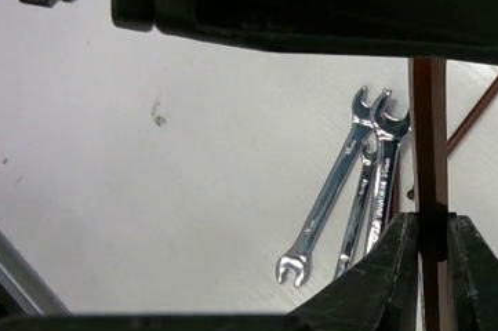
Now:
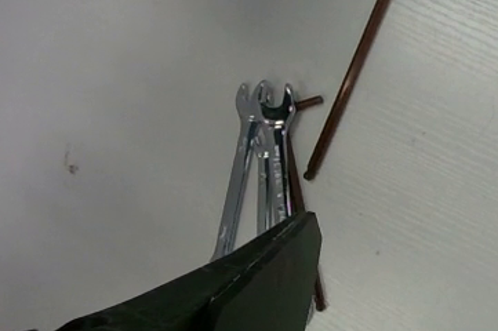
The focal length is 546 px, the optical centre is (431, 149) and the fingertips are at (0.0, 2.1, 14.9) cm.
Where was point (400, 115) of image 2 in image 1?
out of view
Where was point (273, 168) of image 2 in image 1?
[379, 179]
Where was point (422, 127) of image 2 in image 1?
out of view
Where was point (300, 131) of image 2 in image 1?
[411, 150]
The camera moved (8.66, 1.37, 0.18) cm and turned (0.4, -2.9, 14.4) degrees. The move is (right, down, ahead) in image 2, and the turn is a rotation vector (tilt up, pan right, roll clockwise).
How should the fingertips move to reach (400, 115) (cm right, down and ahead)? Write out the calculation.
In image 1: out of view, so can't triangulate
Depth by eye ≈ 32.0 cm
Right of the camera = (x - centre x) · depth / focal length = (400 - 431) · 32.0 / 546 = -1.8 cm
Down from the camera = (y - centre y) · depth / focal length = (115 - 149) · 32.0 / 546 = -2.0 cm
Offset = (right, down, depth) - fingertips = (-1.8, -2.0, 32.0) - (0.0, 2.1, 14.9) = (-1.8, -4.1, 17.1) cm
Between the fingers? no
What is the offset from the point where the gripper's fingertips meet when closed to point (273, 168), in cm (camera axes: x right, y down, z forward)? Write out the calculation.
In image 1: (379, 179)
Lens distortion: small
Corrected for the turn = (379, 179) rotated by (-0.4, 2.9, -14.4) degrees = (416, 191)
Shift in x = 416 - 273 = 143 px
Pixels from centre = 416 - 431 = -15 px
Depth = (focal length · move right - pixels from centre · move ahead) / shift = (546 · 8.66 - (-15) · 0.18) / 143 = (4728.36 - (-2.7)) / 143 = 4731.06 / 143 = 33.1 cm
Right of the camera = (x - centre x) · depth / focal length = (273 - 431) · 33.1 / 546 = -9.6 cm
Down from the camera = (y - centre y) · depth / focal length = (168 - 149) · 33.1 / 546 = 1.2 cm
Offset = (right, down, depth) - fingertips = (-9.6, 1.2, 33.1) - (0.0, 2.1, 14.9) = (-9.6, -0.9, 18.2) cm
Between the fingers? no
